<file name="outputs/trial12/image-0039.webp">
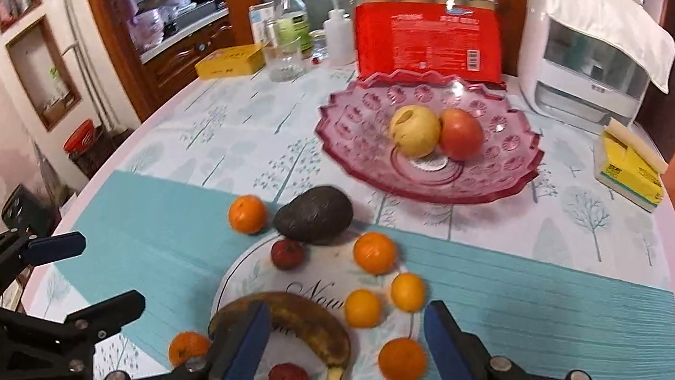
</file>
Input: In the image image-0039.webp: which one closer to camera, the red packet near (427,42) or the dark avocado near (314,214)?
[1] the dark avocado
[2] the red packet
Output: 1
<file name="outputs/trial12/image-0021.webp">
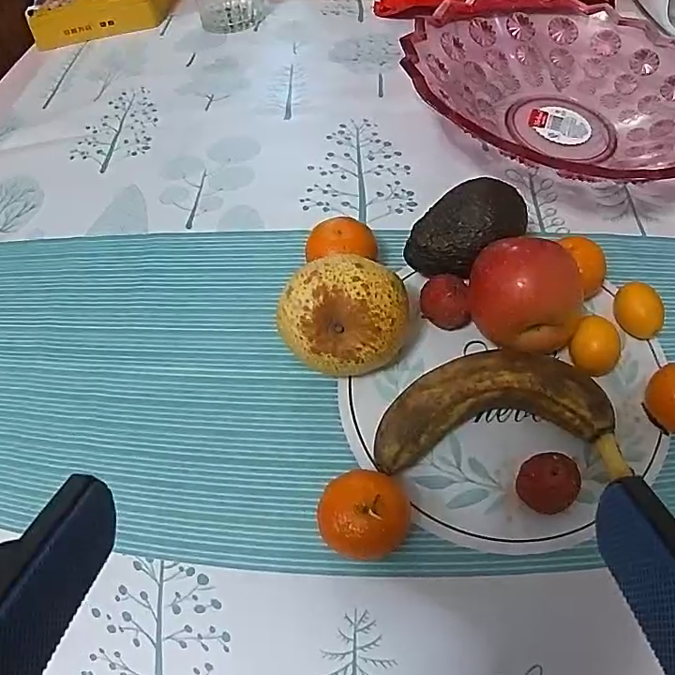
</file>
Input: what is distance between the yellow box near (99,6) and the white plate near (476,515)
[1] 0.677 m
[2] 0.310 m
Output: 1
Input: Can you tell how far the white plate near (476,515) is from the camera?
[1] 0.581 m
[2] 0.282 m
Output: 2
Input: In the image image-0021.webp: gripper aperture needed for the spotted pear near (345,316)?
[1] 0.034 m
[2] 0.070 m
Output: 2
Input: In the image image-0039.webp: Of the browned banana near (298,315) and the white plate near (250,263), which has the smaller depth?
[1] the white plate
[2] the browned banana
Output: 2
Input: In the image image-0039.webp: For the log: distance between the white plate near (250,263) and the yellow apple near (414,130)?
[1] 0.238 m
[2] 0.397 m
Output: 1
